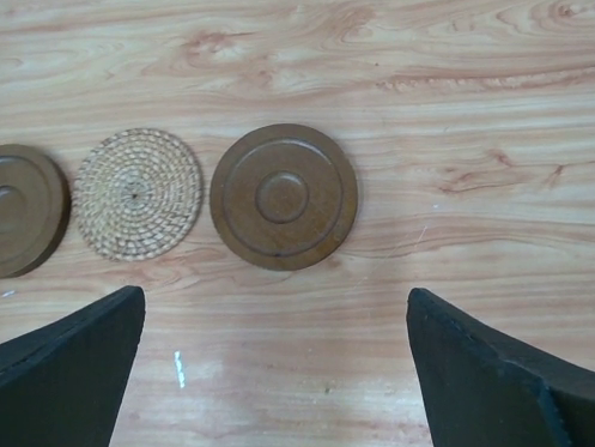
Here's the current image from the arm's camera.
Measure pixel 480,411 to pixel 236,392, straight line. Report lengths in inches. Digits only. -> 10.2
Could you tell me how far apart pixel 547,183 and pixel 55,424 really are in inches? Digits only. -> 13.0
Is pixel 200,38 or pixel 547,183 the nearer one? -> pixel 547,183
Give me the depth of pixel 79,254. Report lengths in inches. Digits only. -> 14.3
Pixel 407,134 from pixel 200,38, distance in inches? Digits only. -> 7.4
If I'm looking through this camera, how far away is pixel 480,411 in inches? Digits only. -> 3.7
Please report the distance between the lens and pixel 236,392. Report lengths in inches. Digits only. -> 12.8
